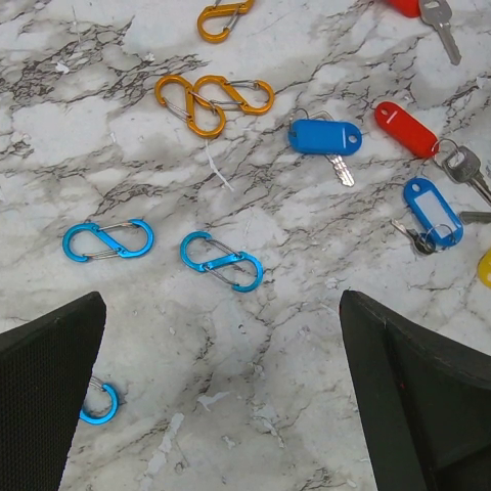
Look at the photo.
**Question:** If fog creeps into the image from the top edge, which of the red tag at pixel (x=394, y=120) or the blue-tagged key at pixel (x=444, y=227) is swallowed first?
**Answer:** The red tag.

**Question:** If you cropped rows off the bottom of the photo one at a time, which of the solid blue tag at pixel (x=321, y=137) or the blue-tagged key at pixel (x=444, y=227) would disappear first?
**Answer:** The blue-tagged key.

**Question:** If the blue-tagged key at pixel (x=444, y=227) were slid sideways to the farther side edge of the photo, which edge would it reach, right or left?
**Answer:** Left.

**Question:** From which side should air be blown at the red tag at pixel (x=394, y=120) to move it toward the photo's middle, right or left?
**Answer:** Right.

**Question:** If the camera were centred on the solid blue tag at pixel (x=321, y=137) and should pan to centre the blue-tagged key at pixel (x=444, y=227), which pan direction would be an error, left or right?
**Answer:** Left.

